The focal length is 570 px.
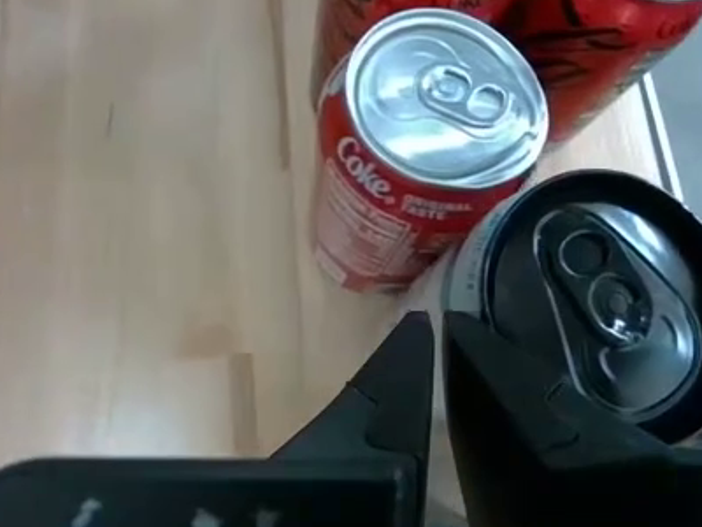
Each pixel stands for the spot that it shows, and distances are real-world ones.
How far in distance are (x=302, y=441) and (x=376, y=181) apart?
3.76 inches

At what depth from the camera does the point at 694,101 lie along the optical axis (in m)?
1.394

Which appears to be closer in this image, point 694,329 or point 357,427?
point 357,427

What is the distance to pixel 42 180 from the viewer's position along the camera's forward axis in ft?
0.982

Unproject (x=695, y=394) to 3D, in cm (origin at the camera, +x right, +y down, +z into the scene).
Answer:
(7.6, 2.9, 12.0)

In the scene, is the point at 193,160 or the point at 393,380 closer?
the point at 393,380

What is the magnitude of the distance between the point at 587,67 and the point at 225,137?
0.195 meters

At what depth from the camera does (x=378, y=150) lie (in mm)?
143

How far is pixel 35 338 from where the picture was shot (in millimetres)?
281

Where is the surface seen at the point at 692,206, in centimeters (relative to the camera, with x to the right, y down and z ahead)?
(82.7, -13.8, 131.5)

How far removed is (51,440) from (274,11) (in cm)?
25.6

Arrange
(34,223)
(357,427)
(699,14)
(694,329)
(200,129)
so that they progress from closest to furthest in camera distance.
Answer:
(357,427)
(694,329)
(699,14)
(34,223)
(200,129)

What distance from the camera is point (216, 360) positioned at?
0.289 meters

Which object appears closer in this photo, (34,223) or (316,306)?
(316,306)

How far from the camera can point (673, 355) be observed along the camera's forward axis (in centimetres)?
12.1

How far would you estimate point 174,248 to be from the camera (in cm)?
29.9

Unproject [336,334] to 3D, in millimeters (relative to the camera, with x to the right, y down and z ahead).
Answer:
(-6, 31, 253)

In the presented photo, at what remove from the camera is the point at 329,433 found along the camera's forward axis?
64 mm

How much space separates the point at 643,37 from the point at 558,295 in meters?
0.111

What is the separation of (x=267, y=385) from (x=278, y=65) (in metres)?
0.180

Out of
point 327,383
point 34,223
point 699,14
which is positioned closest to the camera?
point 699,14

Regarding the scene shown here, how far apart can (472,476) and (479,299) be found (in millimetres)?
50

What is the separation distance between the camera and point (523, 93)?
0.148 metres
